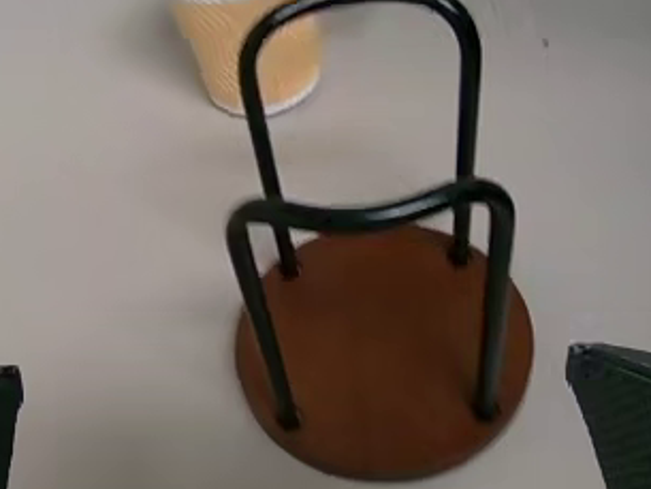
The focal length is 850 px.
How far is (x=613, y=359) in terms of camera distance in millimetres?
101

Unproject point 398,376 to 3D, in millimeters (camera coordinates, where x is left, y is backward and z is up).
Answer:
(-22, -270, -42)

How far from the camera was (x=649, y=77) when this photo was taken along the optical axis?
0.362 m

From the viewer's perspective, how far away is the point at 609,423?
0.333 feet

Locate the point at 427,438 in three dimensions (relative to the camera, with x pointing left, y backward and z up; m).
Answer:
(-0.030, -0.257, -0.058)

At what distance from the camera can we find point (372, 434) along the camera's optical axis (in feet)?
0.848

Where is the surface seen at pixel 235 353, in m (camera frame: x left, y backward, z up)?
(0.030, -0.282, -0.037)

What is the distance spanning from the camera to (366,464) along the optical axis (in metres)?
0.253

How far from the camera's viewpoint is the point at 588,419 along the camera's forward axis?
0.107 m

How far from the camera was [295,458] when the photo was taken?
0.858 feet

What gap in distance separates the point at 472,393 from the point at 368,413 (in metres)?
0.032

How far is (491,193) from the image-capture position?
0.637ft

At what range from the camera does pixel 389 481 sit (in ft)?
0.859
